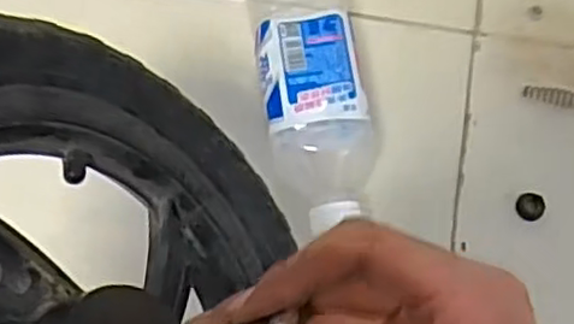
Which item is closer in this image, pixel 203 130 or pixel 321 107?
pixel 203 130

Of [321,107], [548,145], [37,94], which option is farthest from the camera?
[548,145]

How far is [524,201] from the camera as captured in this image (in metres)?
0.52

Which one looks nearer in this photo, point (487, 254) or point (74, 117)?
point (74, 117)

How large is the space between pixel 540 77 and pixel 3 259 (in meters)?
0.39

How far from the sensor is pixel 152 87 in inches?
12.87

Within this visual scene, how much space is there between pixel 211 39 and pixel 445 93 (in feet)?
0.55

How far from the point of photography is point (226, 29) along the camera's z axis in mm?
557

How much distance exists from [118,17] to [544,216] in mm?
316

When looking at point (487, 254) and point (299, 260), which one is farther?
point (487, 254)

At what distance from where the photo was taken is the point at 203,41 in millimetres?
553

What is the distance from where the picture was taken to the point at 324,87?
1.563 ft

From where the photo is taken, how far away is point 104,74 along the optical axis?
12.14 inches

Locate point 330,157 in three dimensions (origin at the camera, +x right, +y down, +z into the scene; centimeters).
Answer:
(2.7, -0.3, 49.3)

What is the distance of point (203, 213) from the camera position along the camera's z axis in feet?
1.12

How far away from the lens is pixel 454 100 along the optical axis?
0.54m

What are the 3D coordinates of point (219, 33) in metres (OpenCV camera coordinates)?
(-0.047, -0.090, 0.556)

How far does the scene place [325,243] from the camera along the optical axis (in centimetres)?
23.2

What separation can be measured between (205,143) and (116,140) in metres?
0.04

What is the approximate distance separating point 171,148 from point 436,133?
25.0 centimetres

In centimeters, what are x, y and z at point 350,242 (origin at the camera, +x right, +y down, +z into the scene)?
(1.8, 2.3, 23.0)

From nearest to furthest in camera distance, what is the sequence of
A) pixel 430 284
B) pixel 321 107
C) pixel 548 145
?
pixel 430 284
pixel 321 107
pixel 548 145

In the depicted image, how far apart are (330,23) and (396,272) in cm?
28.6
